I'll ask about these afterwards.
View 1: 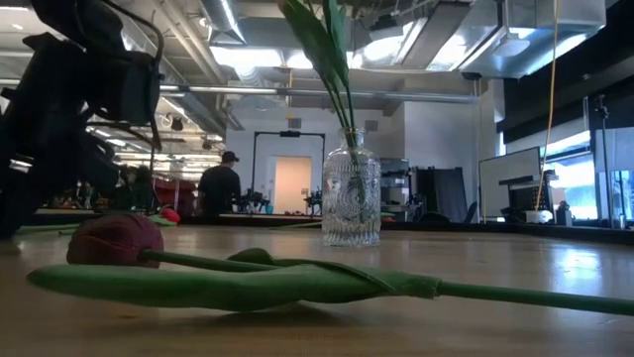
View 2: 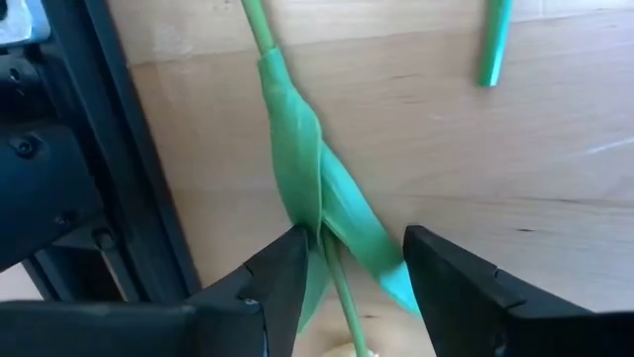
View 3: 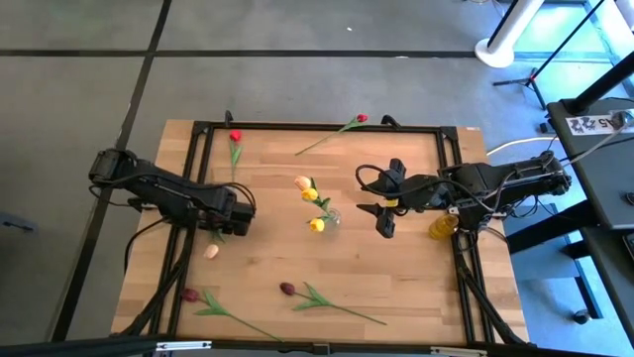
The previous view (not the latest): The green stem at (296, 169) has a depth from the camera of 4 inches.
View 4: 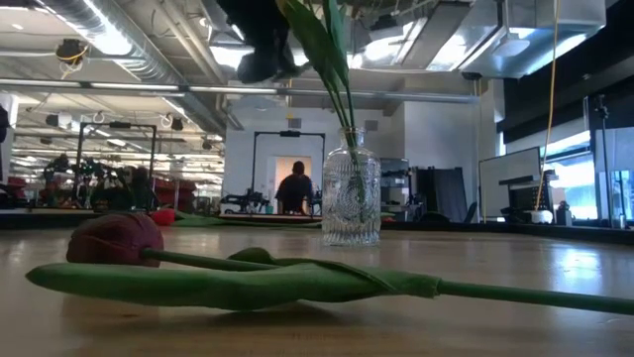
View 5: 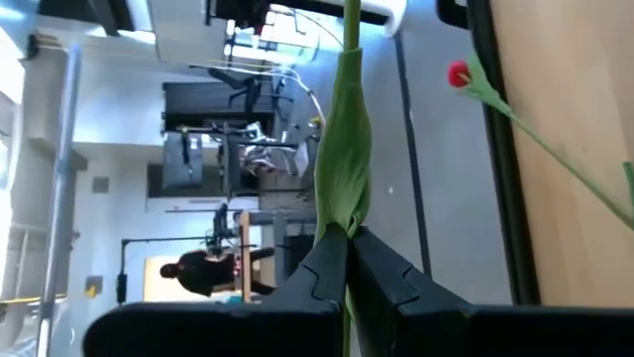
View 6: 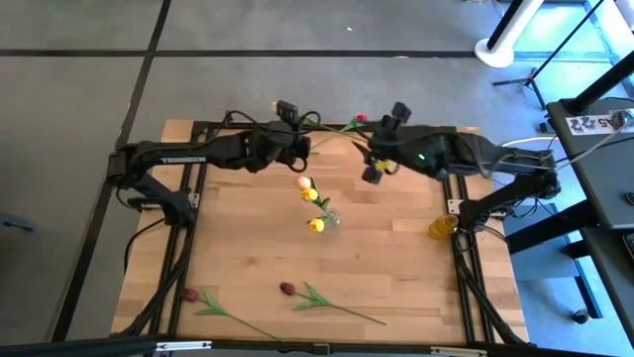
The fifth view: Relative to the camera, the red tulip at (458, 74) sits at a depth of 17 inches.
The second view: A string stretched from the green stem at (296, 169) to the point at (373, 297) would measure 2 inches.
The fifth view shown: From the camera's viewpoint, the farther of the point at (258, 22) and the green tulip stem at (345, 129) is the point at (258, 22).
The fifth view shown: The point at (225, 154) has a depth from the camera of 122 inches.
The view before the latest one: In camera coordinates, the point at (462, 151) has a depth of 61 inches.
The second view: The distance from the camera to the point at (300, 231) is 4 inches.
